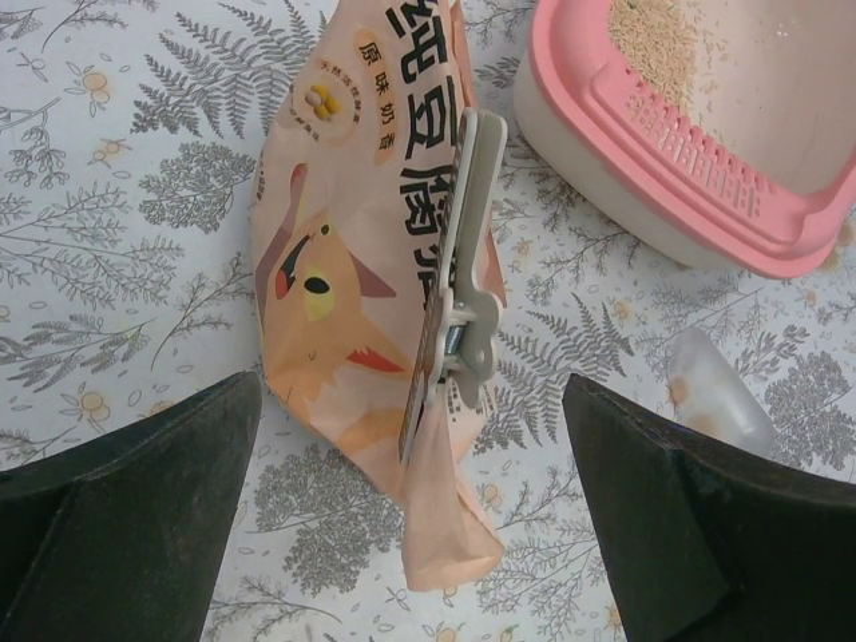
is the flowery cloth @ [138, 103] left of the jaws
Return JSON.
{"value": true}

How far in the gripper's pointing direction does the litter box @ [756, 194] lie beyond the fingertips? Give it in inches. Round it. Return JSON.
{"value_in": 8}

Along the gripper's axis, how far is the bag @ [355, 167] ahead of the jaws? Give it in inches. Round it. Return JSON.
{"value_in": 4}

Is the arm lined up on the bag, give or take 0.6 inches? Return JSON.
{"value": false}

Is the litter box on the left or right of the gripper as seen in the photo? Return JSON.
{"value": "right"}

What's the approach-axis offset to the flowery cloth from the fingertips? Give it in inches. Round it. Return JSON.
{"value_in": 9}

